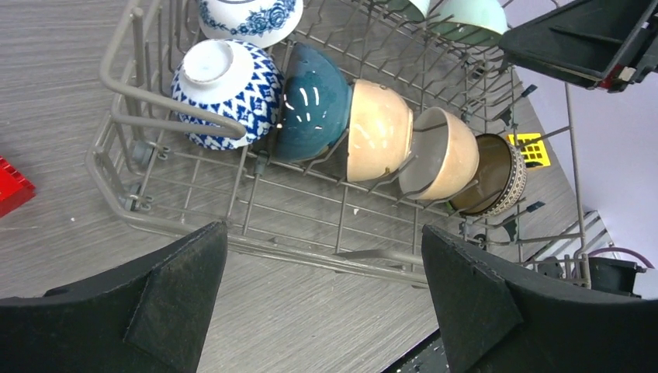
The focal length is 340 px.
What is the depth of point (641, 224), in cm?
64.8
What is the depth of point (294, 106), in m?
0.296
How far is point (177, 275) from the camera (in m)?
0.099
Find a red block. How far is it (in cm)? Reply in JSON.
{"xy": [17, 188], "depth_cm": 27.4}
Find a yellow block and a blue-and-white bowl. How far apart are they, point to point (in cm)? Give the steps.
Yellow block: at (535, 155), depth: about 60.4 cm
Blue-and-white bowl: at (226, 81), depth: about 28.9 cm
Difference across the image: about 46.5 cm
Depth difference = 60.4 - 28.9 = 31.5 cm
Straight-line distance = sqrt(difference across the image^2 + depth difference^2) = sqrt(46.5^2 + 31.5^2) = 56.2 cm
